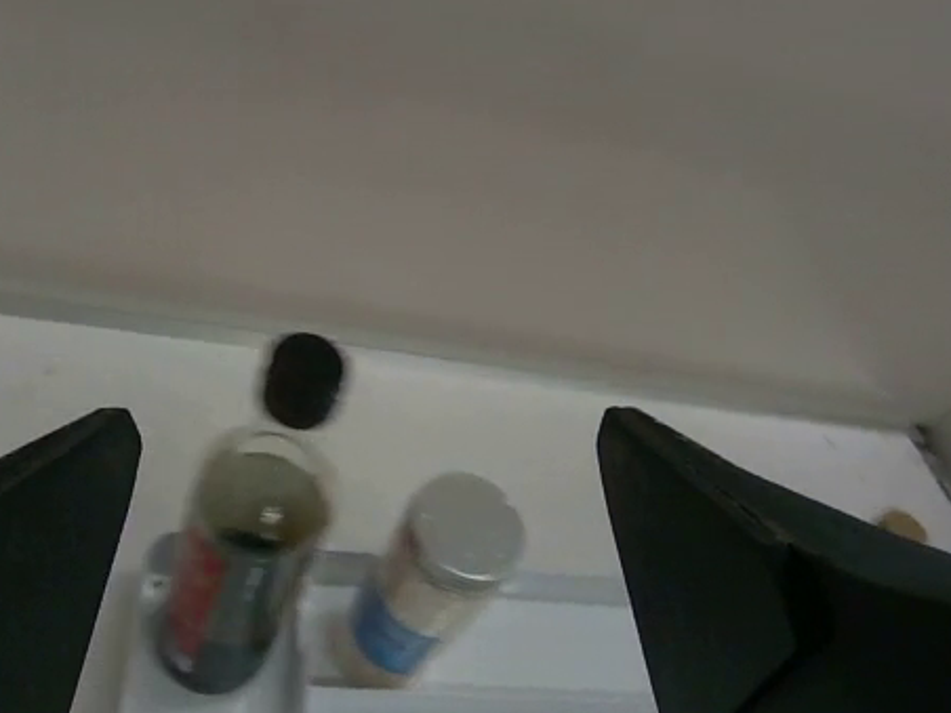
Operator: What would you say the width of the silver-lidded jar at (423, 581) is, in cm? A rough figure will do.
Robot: Somewhere near 6 cm.
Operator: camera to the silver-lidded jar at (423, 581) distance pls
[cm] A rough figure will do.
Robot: That's 39 cm.
